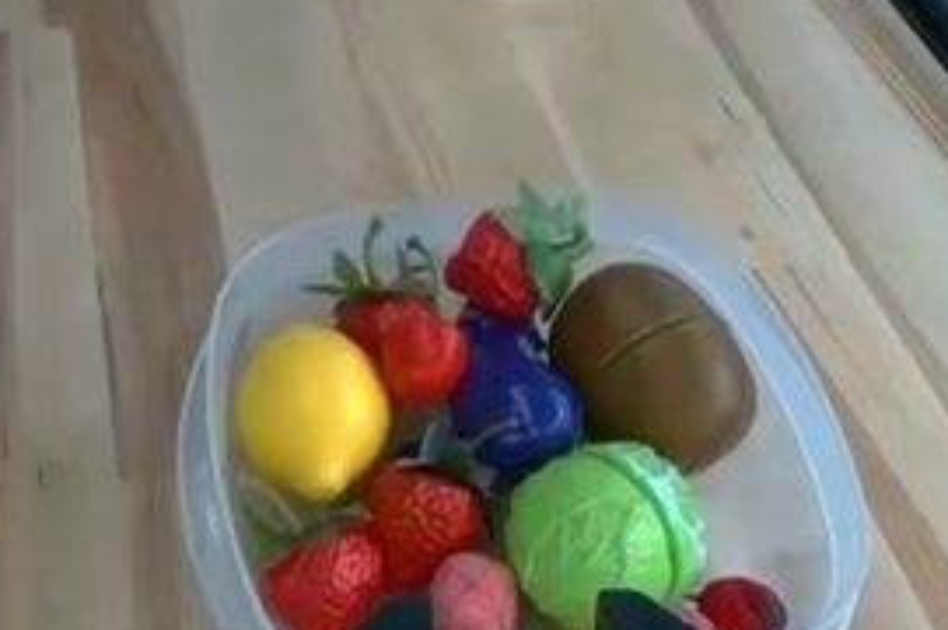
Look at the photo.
Operator: After swapping the green fruit at [606, 523] with the yellow lemon, is the green fruit at [606, 523] on the right or left side of the yellow lemon, as seen by the camera?
Robot: left
Operator: Seen from the camera, in which direction would pushing the green fruit at [606, 523] sideways never bring it nearer to the yellow lemon: right or left?
Robot: right
Operator: Starting a slow downward pan at the top of the picture, which would a viewer see before the other: the yellow lemon or the green fruit at [606, 523]?
Robot: the yellow lemon
